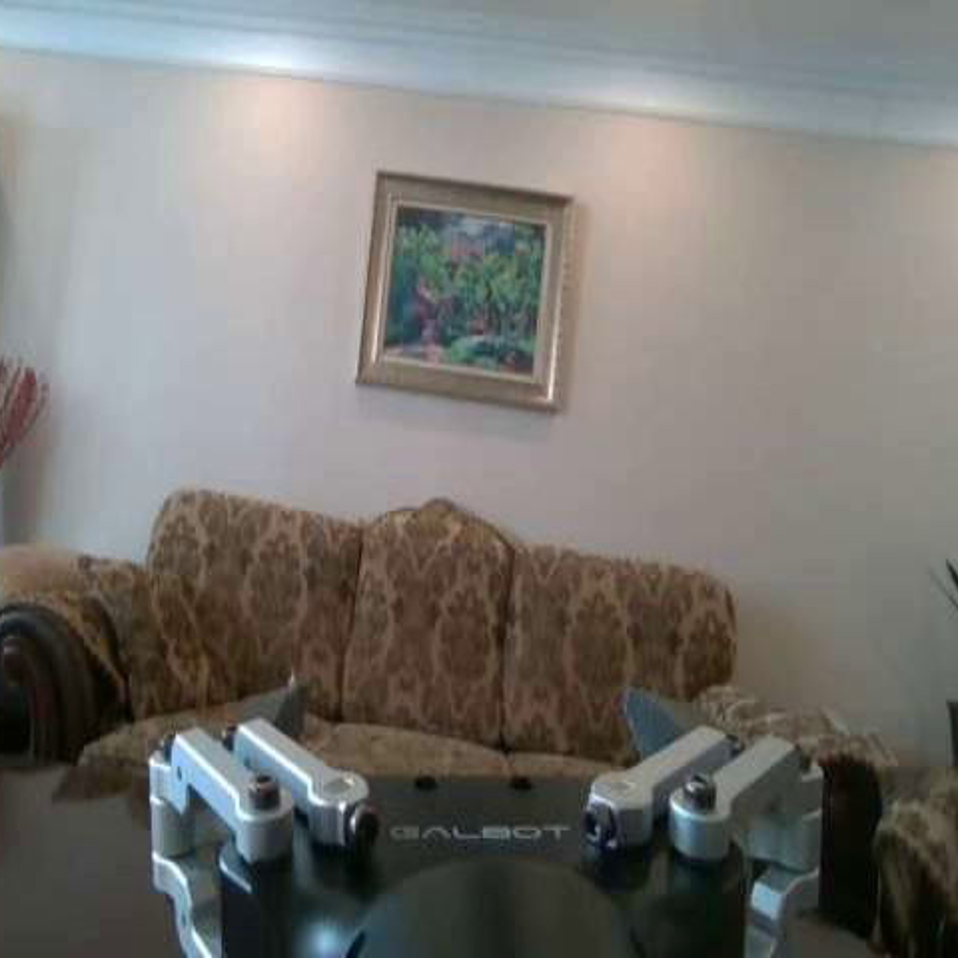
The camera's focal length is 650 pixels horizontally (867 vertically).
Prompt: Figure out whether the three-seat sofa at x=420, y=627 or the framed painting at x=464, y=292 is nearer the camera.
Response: the three-seat sofa

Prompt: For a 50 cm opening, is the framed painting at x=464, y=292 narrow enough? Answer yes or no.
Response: no

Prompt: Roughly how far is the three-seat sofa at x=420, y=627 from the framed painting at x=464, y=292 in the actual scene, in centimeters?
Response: ~103.1 cm

